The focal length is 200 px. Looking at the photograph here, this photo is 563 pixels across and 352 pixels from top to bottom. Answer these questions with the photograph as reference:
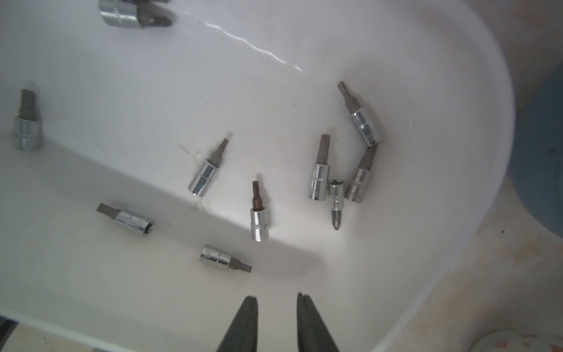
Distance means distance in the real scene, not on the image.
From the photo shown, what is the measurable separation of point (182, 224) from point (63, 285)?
0.063 meters

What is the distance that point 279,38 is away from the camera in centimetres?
11.1

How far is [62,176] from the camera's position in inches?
5.26

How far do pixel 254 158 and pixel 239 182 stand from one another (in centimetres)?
1.9

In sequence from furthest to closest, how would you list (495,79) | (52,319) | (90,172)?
(90,172) > (52,319) > (495,79)

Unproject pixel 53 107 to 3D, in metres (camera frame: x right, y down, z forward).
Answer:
(-0.140, -0.045, 0.123)

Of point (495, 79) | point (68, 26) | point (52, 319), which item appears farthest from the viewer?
point (68, 26)

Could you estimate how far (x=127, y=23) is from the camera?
10.8 centimetres

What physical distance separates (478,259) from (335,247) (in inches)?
4.28

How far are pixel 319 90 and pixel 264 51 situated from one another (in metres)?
0.038

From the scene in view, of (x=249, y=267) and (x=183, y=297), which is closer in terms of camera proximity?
(x=183, y=297)

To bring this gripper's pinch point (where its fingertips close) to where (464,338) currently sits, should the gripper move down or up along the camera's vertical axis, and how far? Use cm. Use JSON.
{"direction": "down", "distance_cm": 7.2}

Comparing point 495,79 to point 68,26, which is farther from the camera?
point 68,26

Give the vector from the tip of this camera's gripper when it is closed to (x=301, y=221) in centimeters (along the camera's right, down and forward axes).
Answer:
(1.7, -2.5, 4.7)

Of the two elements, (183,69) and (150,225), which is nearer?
(183,69)

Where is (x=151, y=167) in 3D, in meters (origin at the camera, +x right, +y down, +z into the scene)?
(-0.086, -0.011, 0.134)

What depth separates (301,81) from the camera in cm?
11.7

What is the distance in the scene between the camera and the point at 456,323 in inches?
6.47

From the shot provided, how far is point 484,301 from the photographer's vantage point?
0.518 ft

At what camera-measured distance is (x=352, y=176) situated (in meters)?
0.132

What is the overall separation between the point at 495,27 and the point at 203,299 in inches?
8.96

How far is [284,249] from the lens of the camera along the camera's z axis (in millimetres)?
148

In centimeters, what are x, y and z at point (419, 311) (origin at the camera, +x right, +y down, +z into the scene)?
(11.7, 9.8, 16.2)

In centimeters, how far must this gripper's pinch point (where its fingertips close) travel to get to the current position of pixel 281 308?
5.4

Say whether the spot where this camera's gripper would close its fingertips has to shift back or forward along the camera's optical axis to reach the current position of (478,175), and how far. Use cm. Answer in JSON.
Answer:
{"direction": "back", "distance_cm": 2.6}

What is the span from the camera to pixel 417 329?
0.547 feet

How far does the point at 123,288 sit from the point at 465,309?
0.250 m
